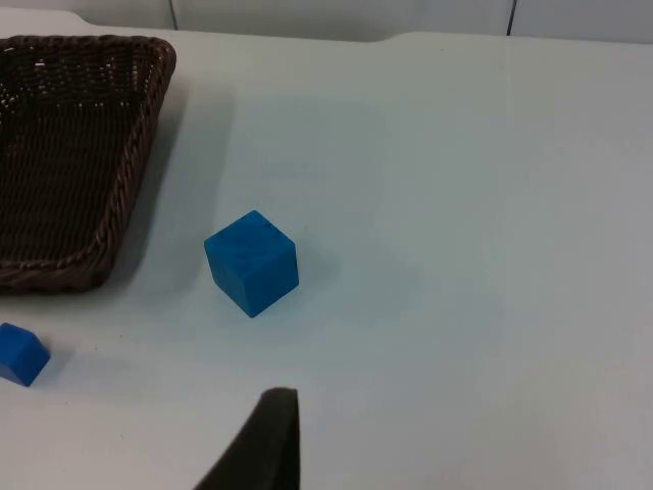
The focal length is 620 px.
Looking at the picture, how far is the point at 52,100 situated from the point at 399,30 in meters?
0.389

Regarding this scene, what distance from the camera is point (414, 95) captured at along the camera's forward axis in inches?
25.28

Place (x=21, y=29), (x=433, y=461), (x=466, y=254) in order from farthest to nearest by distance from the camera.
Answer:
(x=21, y=29), (x=466, y=254), (x=433, y=461)

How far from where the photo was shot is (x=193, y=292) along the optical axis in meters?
0.484

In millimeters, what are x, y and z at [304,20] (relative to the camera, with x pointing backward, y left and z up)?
(-738, 25, 285)

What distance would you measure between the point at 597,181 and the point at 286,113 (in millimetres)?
299

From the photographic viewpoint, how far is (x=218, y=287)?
1.595ft

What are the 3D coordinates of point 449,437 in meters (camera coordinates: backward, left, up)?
(-0.403, -0.080, -0.113)

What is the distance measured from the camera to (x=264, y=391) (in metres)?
0.426

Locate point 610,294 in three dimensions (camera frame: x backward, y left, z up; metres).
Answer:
(-0.475, -0.216, -0.024)

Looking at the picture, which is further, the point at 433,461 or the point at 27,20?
the point at 27,20

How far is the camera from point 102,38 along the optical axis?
23.31 inches

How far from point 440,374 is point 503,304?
0.080 metres

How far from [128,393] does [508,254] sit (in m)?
0.307

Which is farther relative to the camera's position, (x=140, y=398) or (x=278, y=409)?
(x=140, y=398)

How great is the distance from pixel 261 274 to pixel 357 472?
148 millimetres

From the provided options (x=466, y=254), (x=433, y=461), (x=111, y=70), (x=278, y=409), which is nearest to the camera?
(x=278, y=409)

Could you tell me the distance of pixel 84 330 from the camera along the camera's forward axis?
1.521 feet

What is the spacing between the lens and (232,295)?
1.541 feet

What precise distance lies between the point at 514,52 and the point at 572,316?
354 millimetres

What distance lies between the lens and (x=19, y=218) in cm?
52.4

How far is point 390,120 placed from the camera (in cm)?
61.6

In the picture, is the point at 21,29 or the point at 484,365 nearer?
the point at 484,365
